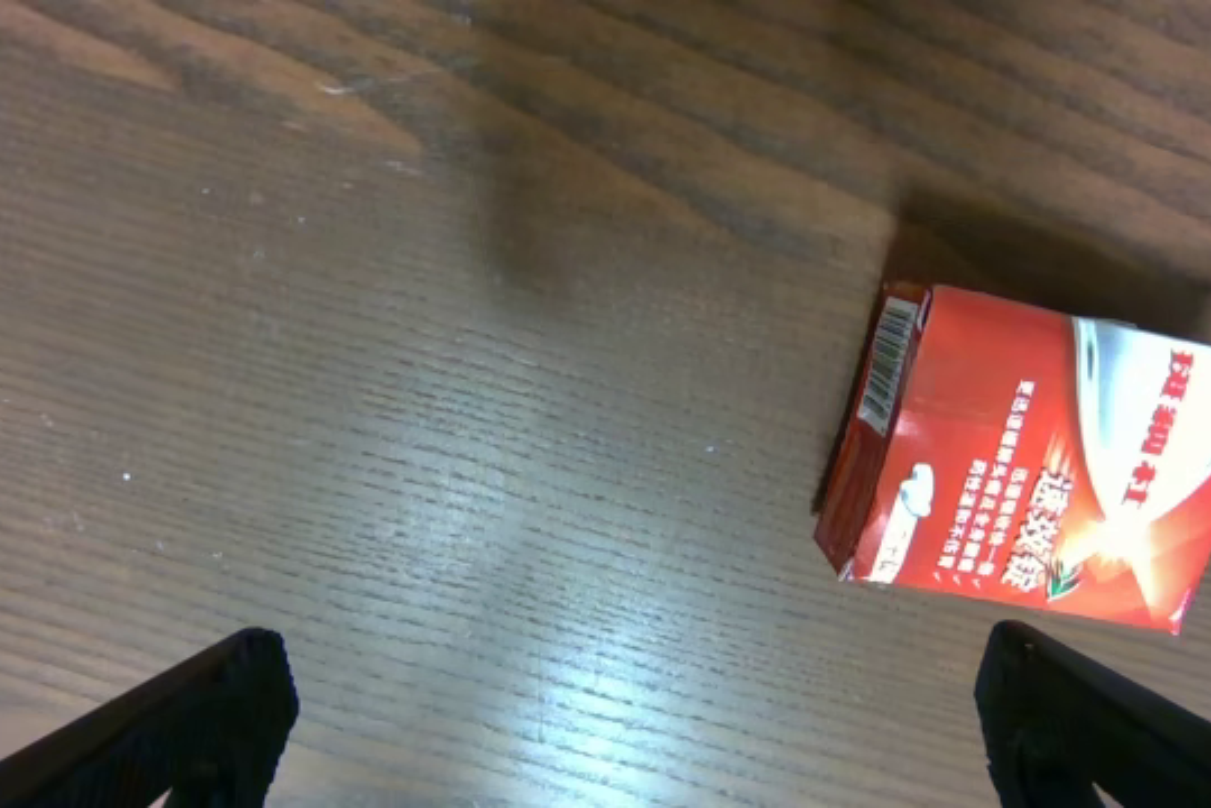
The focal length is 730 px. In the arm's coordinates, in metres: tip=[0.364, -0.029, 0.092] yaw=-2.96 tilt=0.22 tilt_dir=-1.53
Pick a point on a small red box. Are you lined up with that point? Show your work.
Small red box: pixel (1052, 438)
Going straight down, the gripper lands at: (602, 440)
Offset right in the picture ≈ 0.100 m
Offset up in the picture ≈ 0.011 m
Picture right, in the arm's axes = (cos(yaw), sin(yaw)) = (cos(-2.96), sin(-2.96)) = (-0.984, -0.181)
Picture up, in the arm's axes = (-sin(yaw), cos(yaw)) = (0.181, -0.984)
Move = offset right × picture right + offset up × picture up = 0.100 × (-0.984, -0.181) + 0.011 × (0.181, -0.984) = (-0.096, -0.029) m
Target = tip + move = (0.364, -0.029) + (-0.096, -0.029) = (0.268, -0.058) m
Length of the move = √((-0.096)² + (-0.029)²) = 0.100 m
Lined up (within 0.02 m)? 0.100 ≥ 0.02, so no
